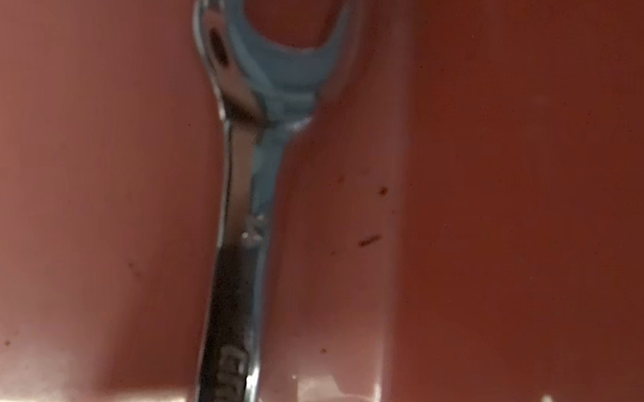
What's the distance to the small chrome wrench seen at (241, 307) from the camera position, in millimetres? ~101 mm
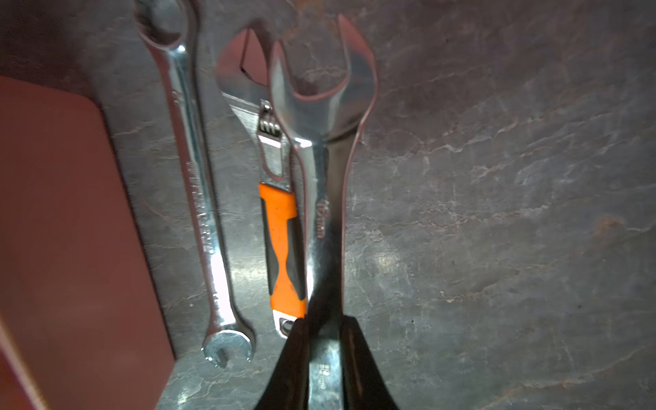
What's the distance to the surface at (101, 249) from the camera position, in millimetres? ~142 mm
